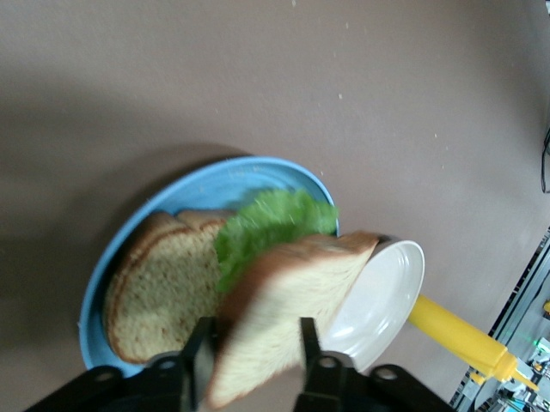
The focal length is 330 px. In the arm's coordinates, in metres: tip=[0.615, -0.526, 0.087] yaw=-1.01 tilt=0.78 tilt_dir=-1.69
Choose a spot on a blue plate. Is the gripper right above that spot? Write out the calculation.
Blue plate: pixel (216, 184)
Where the gripper would land: (256, 335)
Error right in the image ≈ 0.030 m (as if seen from straight overhead; perspective puts the point's pixel left of the landing spot)
Error up in the image ≈ 0.040 m
Image right, in the arm's axes = (cos(yaw), sin(yaw)) = (cos(-1.01), sin(-1.01)) = (0.532, -0.847)
Image up, in the arm's axes = (-sin(yaw), cos(yaw)) = (0.847, 0.532)
Move = error right × image right + error up × image up = 0.030 × (0.532, -0.847) + 0.040 × (0.847, 0.532) = (0.050, -0.004) m
Target = tip + move = (0.615, -0.526) + (0.050, -0.004) = (0.665, -0.530) m
Distance to move = √(0.050² + (-0.004)²) = 0.050 m
Lined up (within 0.02 m)? 0.050 ≥ 0.02, so no
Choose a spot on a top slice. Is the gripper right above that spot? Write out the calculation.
Top slice: pixel (292, 300)
Where the gripper would land: (256, 335)
Error right in the image ≈ 0.020 m
Error up in the image ≈ 0.013 m
Image right, in the arm's axes = (cos(yaw), sin(yaw)) = (cos(-1.01), sin(-1.01)) = (0.532, -0.847)
Image up, in the arm's axes = (-sin(yaw), cos(yaw)) = (0.847, 0.532)
Move = error right × image right + error up × image up = 0.020 × (0.532, -0.847) + 0.013 × (0.847, 0.532) = (0.022, -0.010) m
Target = tip + move = (0.615, -0.526) + (0.022, -0.010) = (0.637, -0.536) m
Distance to move = √(0.022² + (-0.010)²) = 0.024 m
Lined up (within 0.02 m)? 0.024 ≥ 0.02, so no
